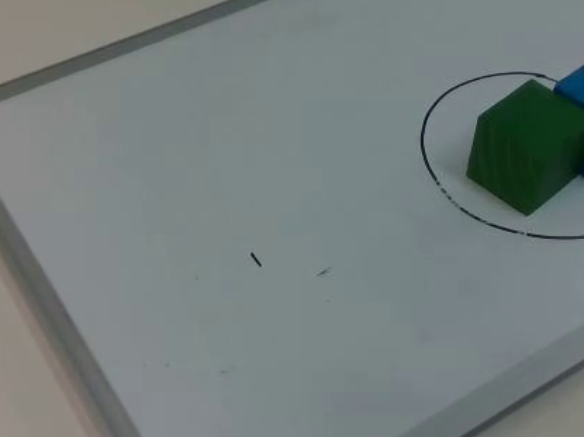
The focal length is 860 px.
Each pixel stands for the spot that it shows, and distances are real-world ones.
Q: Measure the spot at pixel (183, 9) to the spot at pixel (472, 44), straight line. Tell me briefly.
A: roughly 22.1 cm
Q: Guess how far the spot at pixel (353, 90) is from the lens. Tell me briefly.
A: About 60.1 cm.
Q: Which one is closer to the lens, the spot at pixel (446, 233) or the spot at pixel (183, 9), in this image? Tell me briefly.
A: The spot at pixel (446, 233) is nearer.
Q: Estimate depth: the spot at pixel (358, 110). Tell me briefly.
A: Depth: 58.7 cm.
